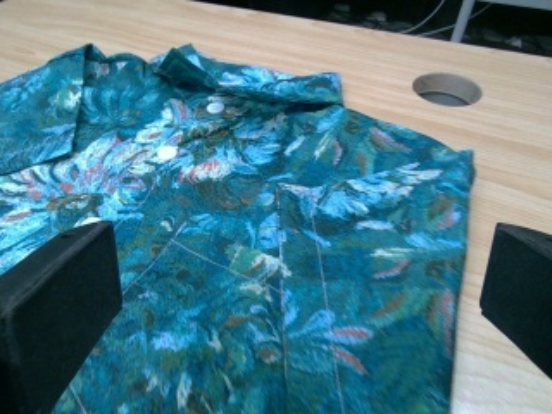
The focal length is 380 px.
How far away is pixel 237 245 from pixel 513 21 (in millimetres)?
2002

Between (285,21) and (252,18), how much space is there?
3.8cm

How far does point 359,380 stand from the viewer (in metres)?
0.138

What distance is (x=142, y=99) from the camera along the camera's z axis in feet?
0.930

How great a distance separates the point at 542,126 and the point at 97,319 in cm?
28.9

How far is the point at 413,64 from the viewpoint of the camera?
31.8 cm

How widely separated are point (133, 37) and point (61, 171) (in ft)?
0.694

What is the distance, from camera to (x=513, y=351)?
0.153 m

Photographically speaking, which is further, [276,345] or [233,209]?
[233,209]

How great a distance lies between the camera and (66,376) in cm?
6.8

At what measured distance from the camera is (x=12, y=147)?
25.0cm

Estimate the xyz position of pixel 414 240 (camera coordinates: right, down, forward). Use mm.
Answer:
(64, 16, 176)

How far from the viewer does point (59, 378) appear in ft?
0.216

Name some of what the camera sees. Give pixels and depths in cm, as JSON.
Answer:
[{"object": "shirt", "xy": [245, 214], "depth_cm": 20.6}]

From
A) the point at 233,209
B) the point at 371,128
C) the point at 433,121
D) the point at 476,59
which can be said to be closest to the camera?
the point at 233,209

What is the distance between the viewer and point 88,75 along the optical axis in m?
0.301

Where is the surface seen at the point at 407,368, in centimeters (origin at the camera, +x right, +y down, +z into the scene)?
(4.8, 5.9, 13.8)

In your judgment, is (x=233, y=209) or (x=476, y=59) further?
(x=476, y=59)
